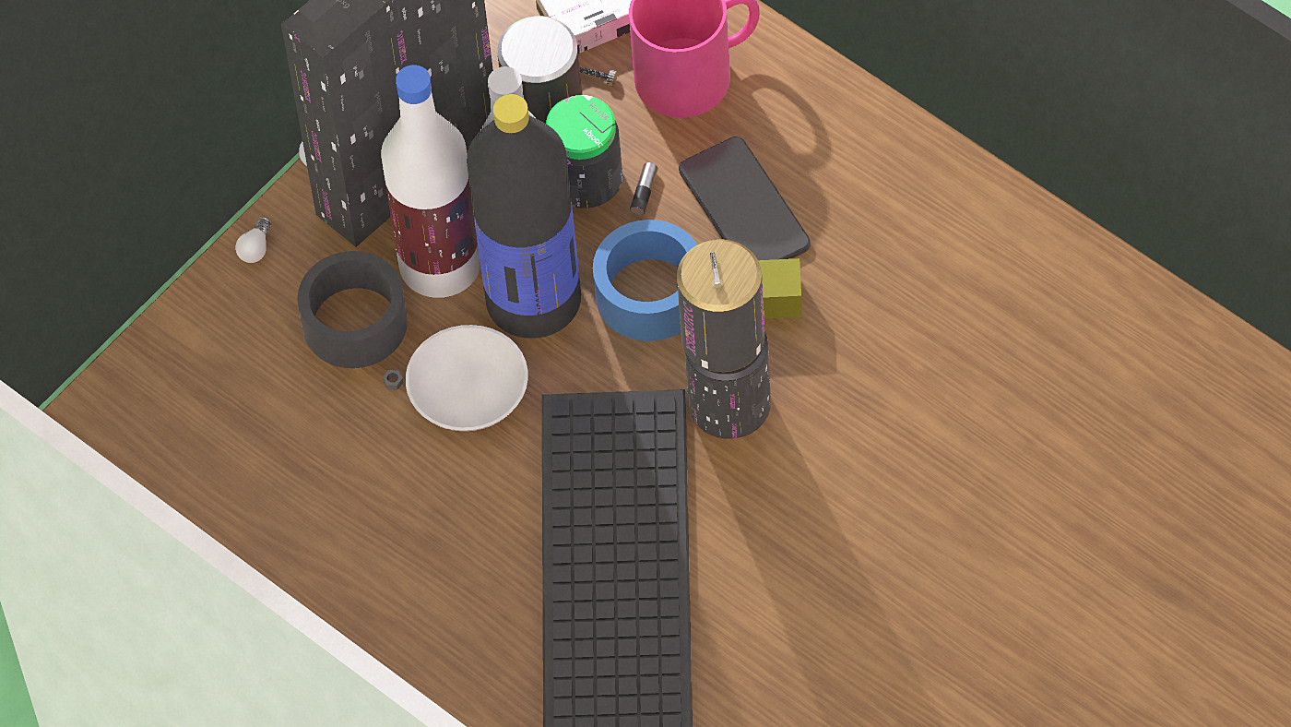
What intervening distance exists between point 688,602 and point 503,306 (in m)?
0.338

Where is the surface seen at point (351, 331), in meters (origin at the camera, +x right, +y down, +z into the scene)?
(-0.266, -0.029, 4.856)

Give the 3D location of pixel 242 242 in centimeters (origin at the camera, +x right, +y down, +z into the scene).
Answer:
(-37.0, -11.2, 493.6)

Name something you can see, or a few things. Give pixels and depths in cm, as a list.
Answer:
- bulb [254,242]: 493.5 cm
- box [363,95]: 479.1 cm

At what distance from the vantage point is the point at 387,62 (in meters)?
4.788

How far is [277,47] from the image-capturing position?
18.266 feet

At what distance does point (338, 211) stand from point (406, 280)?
0.289ft

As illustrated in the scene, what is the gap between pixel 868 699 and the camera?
4693mm

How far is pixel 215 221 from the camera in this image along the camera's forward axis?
567.6 cm

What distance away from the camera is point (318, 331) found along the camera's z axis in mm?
4858

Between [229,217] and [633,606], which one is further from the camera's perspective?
[229,217]

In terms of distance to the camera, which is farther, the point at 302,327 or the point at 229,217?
the point at 229,217

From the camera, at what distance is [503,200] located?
4.704 meters

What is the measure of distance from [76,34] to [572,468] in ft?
2.489

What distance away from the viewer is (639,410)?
15.865 ft

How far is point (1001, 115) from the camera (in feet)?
17.525

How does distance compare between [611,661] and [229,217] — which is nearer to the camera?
[611,661]

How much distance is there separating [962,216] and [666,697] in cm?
57.1
